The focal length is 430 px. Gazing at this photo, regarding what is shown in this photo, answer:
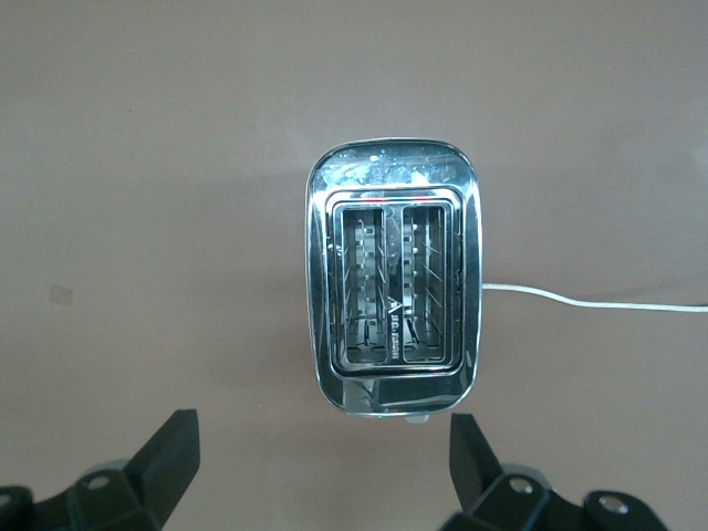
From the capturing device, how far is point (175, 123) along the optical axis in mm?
536

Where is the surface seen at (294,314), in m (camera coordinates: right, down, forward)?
(-0.082, 0.063, 0.567)

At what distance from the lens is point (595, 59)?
51.9 centimetres

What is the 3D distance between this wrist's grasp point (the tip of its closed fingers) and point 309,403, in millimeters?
442

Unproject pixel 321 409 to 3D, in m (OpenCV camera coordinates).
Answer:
(-0.048, 0.195, 0.585)

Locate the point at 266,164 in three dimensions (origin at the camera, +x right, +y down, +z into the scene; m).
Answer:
(-0.115, -0.130, 0.542)

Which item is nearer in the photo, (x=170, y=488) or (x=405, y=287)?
(x=170, y=488)

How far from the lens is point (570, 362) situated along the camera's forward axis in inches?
22.52

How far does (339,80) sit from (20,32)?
39.6cm

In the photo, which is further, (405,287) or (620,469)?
(620,469)

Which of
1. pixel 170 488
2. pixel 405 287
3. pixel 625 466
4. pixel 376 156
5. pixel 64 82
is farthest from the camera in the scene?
pixel 625 466

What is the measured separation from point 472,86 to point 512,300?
27.6 centimetres

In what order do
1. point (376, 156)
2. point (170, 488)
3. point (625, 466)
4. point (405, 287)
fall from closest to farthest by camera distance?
point (170, 488) < point (376, 156) < point (405, 287) < point (625, 466)

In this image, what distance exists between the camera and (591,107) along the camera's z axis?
0.527 metres

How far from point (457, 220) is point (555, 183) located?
0.810 feet

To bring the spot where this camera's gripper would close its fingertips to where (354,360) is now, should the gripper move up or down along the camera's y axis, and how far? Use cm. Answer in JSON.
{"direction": "down", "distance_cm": 2.6}

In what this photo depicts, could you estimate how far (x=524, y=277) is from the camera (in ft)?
1.829

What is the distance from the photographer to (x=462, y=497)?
5.17 inches

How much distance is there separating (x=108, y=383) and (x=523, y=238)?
589mm

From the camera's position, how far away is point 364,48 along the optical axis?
521 millimetres

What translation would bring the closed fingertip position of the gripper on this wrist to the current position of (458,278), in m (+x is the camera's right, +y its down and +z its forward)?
(0.101, -0.050, 0.216)

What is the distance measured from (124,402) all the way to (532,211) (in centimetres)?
60.3

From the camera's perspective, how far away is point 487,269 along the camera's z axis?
55.7 cm

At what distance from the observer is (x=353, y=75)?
0.526 meters

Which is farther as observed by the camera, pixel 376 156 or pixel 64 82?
pixel 64 82

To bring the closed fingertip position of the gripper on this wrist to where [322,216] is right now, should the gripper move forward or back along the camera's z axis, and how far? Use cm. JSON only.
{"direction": "forward", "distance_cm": 20.8}

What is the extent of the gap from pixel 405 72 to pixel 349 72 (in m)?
0.069
